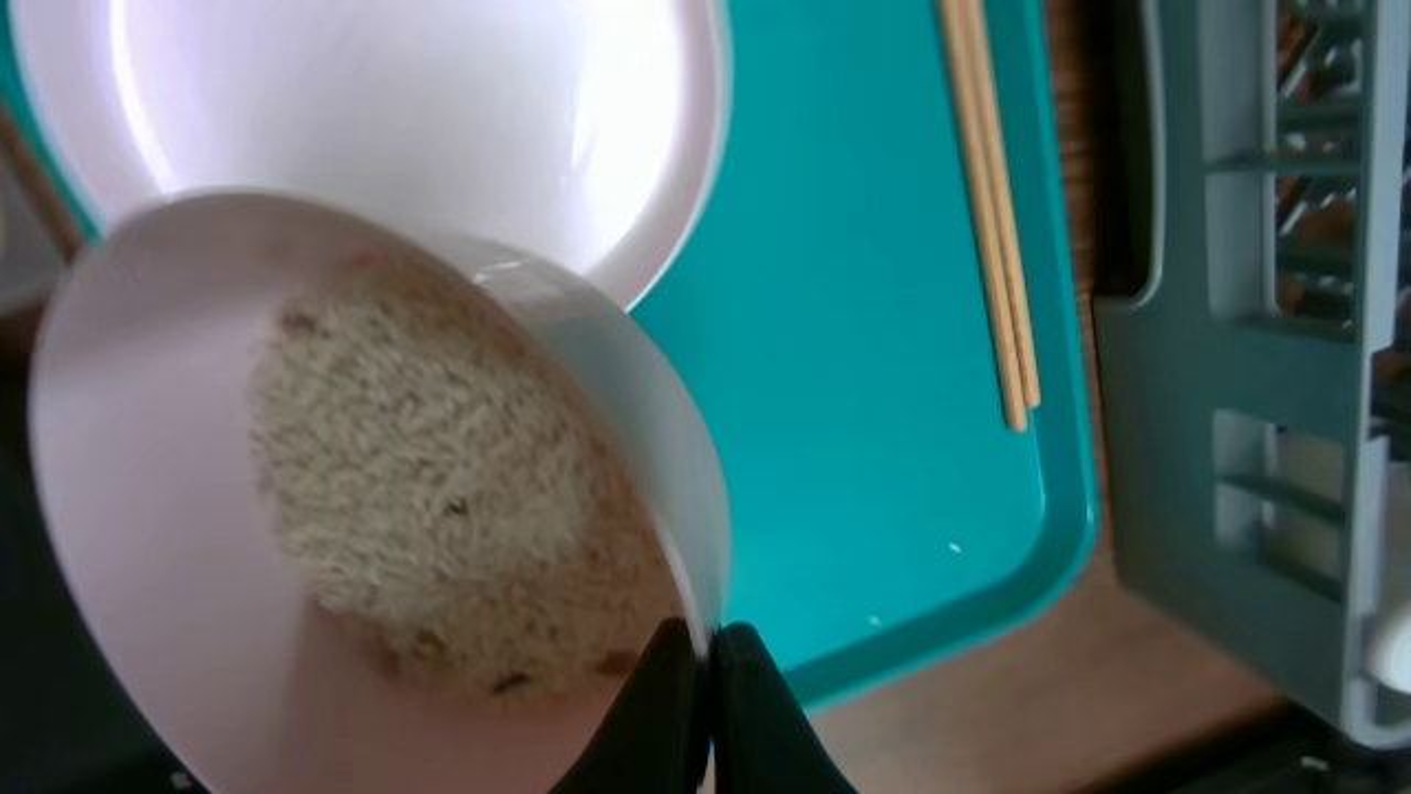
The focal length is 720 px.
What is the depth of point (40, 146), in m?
0.19
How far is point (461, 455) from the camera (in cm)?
12.7
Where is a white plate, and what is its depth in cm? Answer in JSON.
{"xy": [512, 122], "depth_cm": 22.2}
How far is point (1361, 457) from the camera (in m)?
0.21
